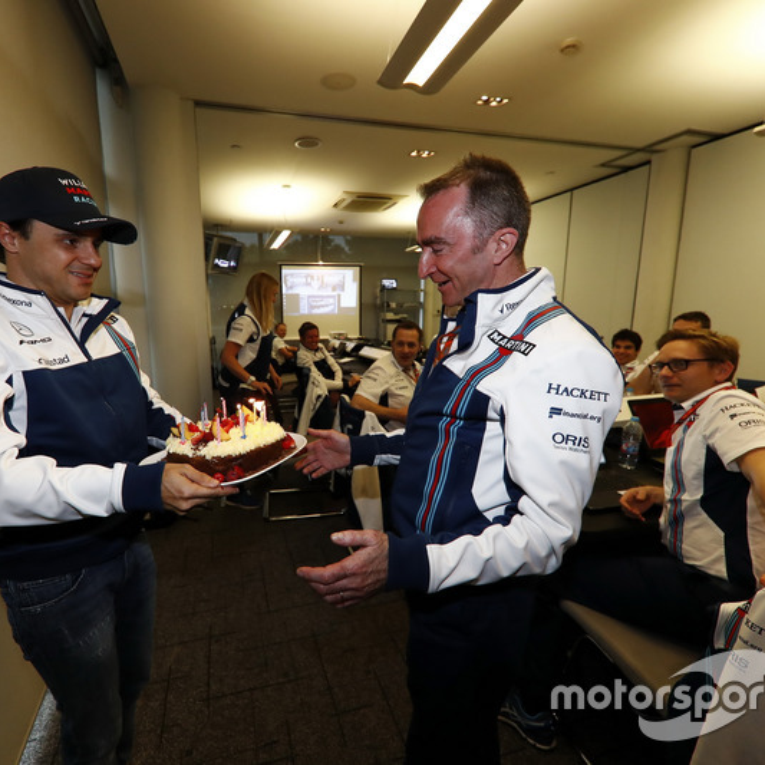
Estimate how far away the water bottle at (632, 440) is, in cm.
245.5
